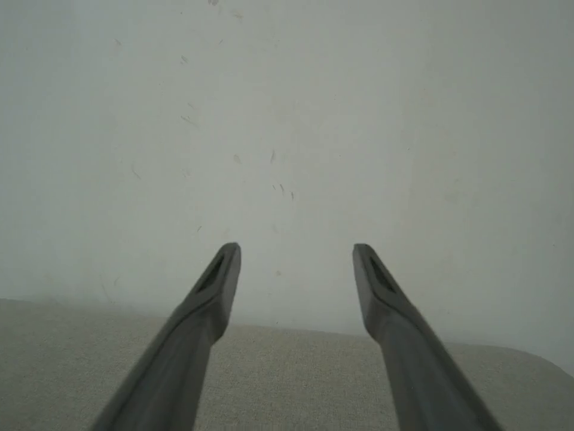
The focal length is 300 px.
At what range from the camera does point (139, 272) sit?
626mm

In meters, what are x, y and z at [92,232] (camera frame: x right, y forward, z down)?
(-0.403, 0.618, 0.035)

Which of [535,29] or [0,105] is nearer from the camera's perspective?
[535,29]

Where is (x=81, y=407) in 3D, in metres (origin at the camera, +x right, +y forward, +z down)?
(-0.212, 0.303, 0.199)

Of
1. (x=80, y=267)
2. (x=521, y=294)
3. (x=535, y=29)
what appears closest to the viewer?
(x=535, y=29)

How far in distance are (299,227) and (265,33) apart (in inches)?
12.52

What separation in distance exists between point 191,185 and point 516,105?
54.5 cm

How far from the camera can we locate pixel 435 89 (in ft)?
1.42

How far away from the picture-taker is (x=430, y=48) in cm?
41.9

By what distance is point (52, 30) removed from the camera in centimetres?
51.0

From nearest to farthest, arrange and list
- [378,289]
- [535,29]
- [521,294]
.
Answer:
[378,289] < [535,29] < [521,294]

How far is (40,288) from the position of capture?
2.269ft

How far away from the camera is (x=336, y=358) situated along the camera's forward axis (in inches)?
15.73

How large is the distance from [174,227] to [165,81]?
0.26 m

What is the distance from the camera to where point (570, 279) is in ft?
1.55

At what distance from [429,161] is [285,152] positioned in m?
0.23

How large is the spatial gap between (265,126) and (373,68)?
0.622 ft

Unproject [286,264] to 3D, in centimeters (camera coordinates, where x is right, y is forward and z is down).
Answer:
(-0.3, 56.0, 9.3)

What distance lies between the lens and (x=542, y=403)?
0.32 metres

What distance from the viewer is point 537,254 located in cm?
47.3

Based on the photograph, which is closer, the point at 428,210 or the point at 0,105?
the point at 428,210

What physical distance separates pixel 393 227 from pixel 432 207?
2.80 inches

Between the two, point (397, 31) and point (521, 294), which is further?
point (521, 294)
